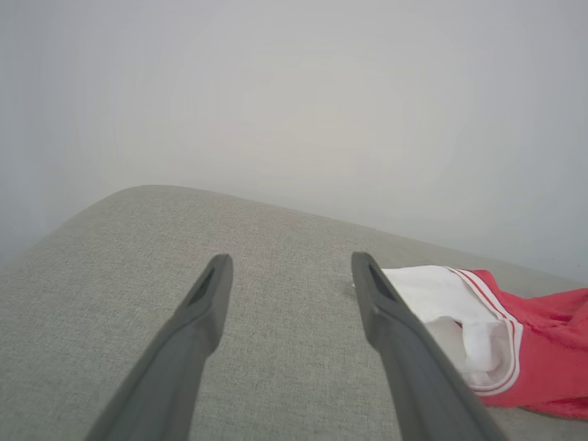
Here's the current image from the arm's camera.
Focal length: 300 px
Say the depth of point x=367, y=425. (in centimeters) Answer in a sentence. The camera is separated from point x=367, y=425 by 19.6 cm.
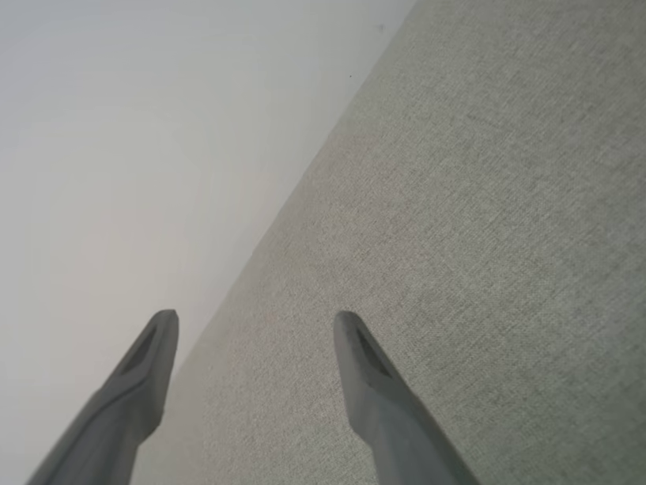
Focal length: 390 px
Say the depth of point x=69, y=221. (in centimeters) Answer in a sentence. The camera is separated from point x=69, y=221 by 53.9 cm.
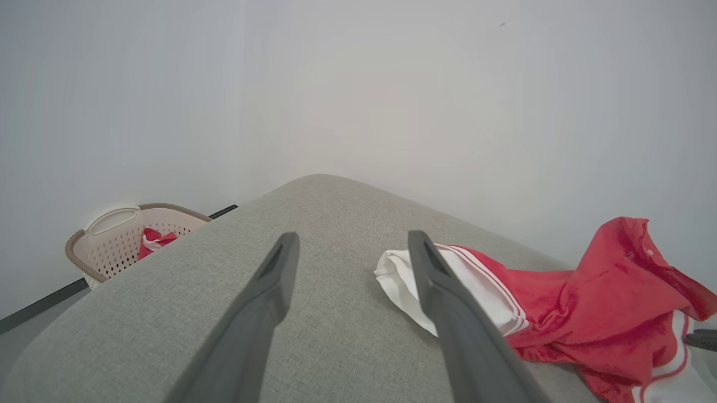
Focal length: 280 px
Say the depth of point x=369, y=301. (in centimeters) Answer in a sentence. The camera is separated from point x=369, y=301 by 26.0 cm.
